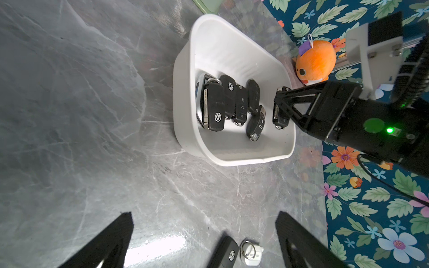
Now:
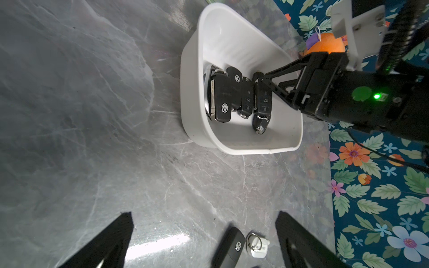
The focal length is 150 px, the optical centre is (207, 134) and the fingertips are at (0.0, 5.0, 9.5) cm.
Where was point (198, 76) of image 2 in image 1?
[190, 88]
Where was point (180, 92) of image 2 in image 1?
[173, 102]
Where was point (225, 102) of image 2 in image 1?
[218, 111]
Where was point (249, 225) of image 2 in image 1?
[242, 233]
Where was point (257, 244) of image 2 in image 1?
[251, 252]
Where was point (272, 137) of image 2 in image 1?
[265, 144]
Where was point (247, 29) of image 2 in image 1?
[242, 40]
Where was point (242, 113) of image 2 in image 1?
[236, 121]
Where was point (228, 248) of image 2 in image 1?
[221, 258]
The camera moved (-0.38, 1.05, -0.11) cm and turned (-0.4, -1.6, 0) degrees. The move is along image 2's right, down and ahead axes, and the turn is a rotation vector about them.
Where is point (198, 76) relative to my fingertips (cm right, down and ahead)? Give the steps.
In image 1: (190, 88)
Lens distortion: small
With the camera's turn undone = (190, 88) rotated by (0.4, 1.6, 0) degrees = (194, 87)
Parallax in y = 87 − 76 = 11 px
Pixels from centre = 87 − 134 = -47 px
Depth = (focal length × move down − pixels from centre × move ahead) / parallax = (150 × 1.05 − (-47) × (-0.11)) / 11 = (157.5 − 5.17) / 11 = 152.33 / 11 = 13.8 cm
Right of the camera ≈ -0.9 cm
Down from the camera ≈ -5.1 cm
From the fingertips = (right, down, depth) − fingertips = (-0.9, -5.1, 13.8) − (0.0, 5.0, 9.5) = (-0.9, -10.1, 4.3) cm
Between the fingers? no
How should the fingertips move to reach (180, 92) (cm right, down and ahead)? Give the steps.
In image 1: (173, 102)
Lens distortion: small
With the camera's turn undone = (173, 102) rotated by (0.4, 1.6, 0) degrees = (177, 101)
Parallax in y = 101 − 92 = 9 px, too small to triangulate
Depth by eye ≈ 19.3 cm
Right of the camera ≈ -3.5 cm
Down from the camera ≈ -5.1 cm
From the fingertips = (right, down, depth) − fingertips = (-3.5, -5.1, 19.3) − (0.0, 5.0, 9.5) = (-3.5, -10.1, 9.8) cm
Between the fingers? no
